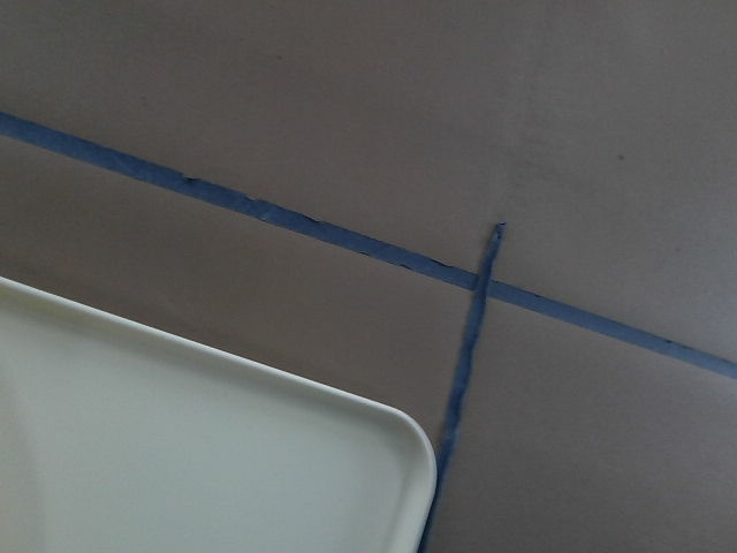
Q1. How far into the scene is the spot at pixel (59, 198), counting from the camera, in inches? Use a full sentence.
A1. Looking through the camera, the spot at pixel (59, 198) is about 9.3 in away.

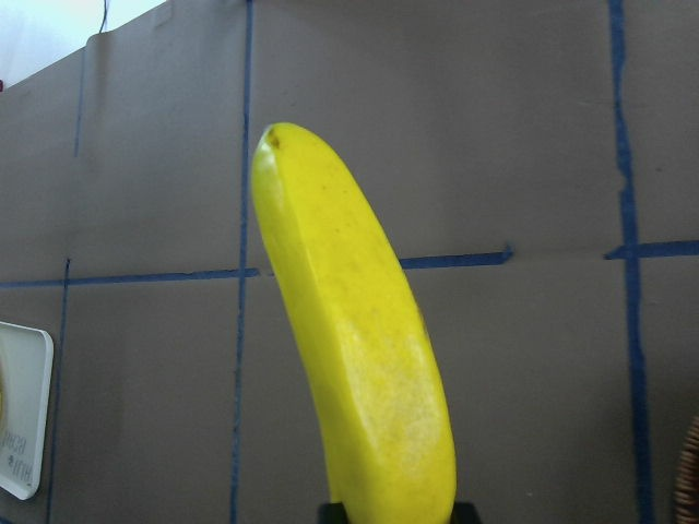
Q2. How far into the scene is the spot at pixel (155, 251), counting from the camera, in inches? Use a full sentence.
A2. Looking through the camera, the spot at pixel (155, 251) is about 26.8 in away.

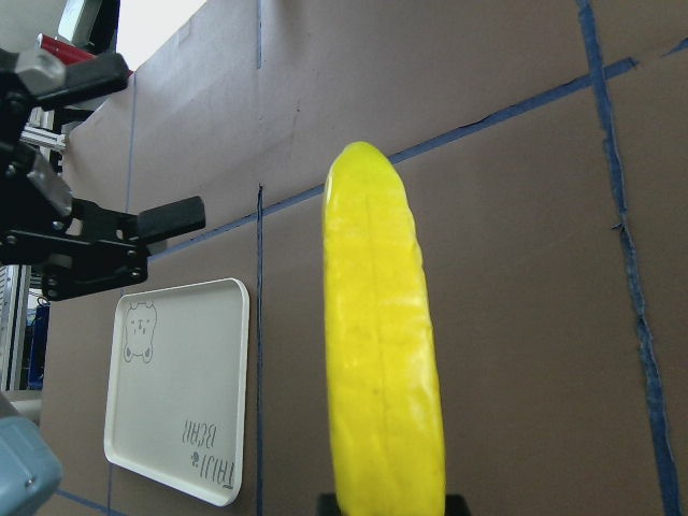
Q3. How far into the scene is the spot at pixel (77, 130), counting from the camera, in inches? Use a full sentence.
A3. Looking through the camera, the spot at pixel (77, 130) is about 46.8 in away.

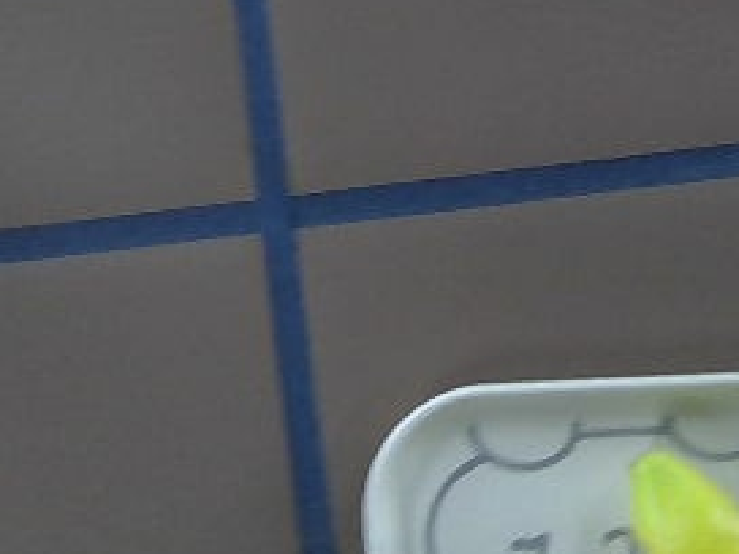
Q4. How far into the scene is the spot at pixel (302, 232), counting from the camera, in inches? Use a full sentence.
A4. Looking through the camera, the spot at pixel (302, 232) is about 14.6 in away.

